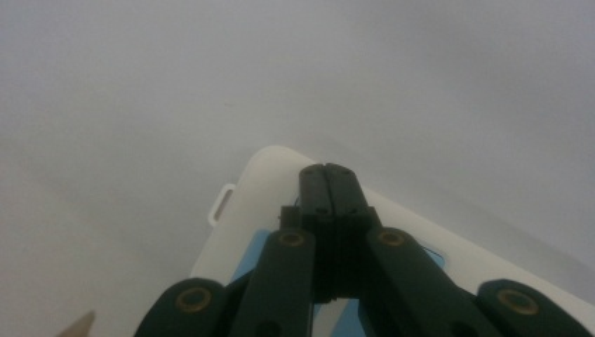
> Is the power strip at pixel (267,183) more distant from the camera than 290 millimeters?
no
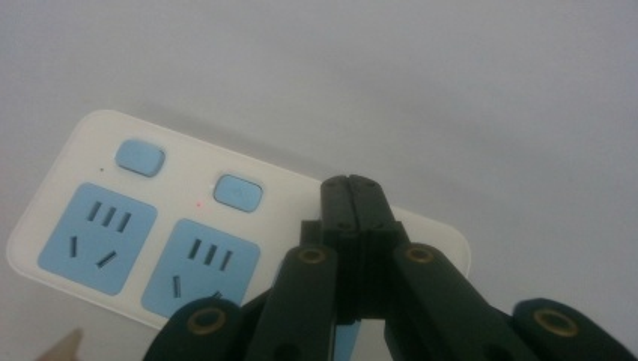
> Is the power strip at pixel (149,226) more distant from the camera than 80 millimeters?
yes
